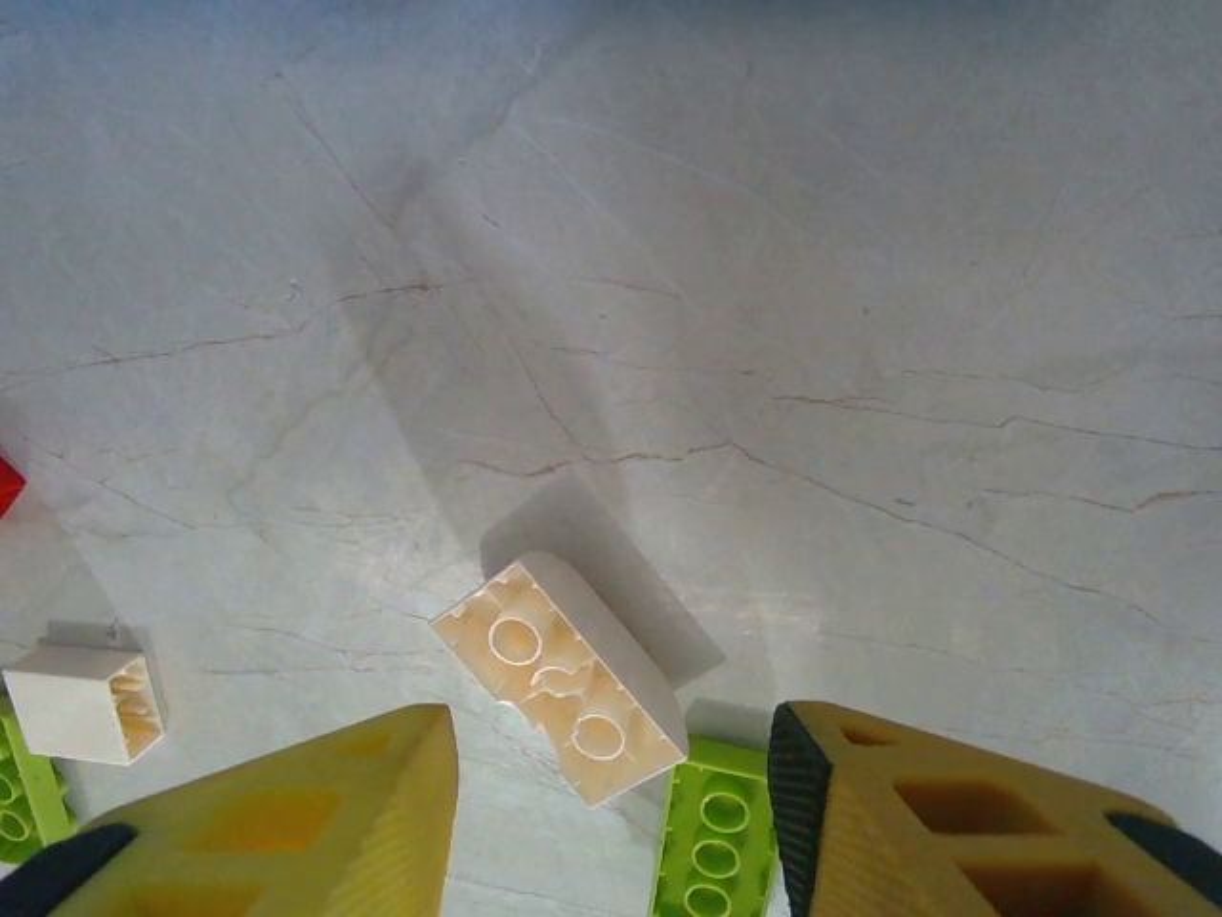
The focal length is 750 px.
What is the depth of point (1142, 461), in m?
0.161
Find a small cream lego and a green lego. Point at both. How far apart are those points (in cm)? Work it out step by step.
Small cream lego: pixel (83, 698), depth: about 22.8 cm
Green lego: pixel (716, 841), depth: about 20.0 cm
Difference across the image: about 19.2 cm
Depth difference = 22.8 - 20.0 = 2.8 cm
Straight-line distance = sqrt(difference across the image^2 + depth difference^2) = sqrt(19.2^2 + 2.8^2) = 19.4 cm
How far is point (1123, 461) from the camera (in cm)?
16.2
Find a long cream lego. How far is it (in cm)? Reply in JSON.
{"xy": [558, 673], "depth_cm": 18.3}
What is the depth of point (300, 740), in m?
0.236
